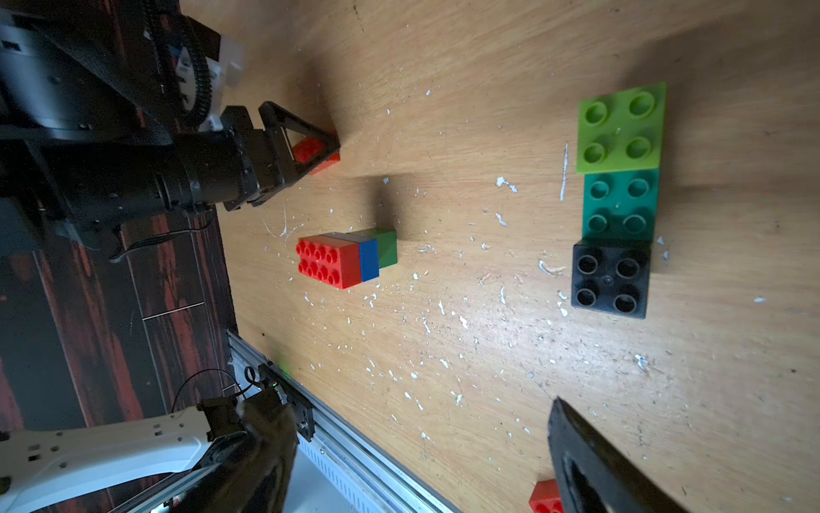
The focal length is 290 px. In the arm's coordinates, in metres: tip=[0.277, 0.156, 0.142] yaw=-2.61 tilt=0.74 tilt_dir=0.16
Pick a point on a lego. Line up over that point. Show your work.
Lego: at (622, 118)
Going straight down, the gripper lands at: (546, 300)
Offset right in the image ≈ 0.035 m
Offset up in the image ≈ 0.097 m
Image right, in the arm's axes = (cos(yaw), sin(yaw)) = (cos(-2.61), sin(-2.61)) = (-0.862, -0.507)
Image up, in the arm's axes = (-sin(yaw), cos(yaw)) = (0.507, -0.862)
Move = offset right * image right + offset up * image up = 0.035 * (-0.862, -0.507) + 0.097 * (0.507, -0.862) = (0.019, -0.101) m
Goal = tip + move = (0.277, 0.156) + (0.019, -0.101) = (0.296, 0.055) m
Distance to move = sqrt(0.019^2 + (-0.101)^2) = 0.103 m
Lined up before moving (within 0.02 m)? 0.103 >= 0.02, so no
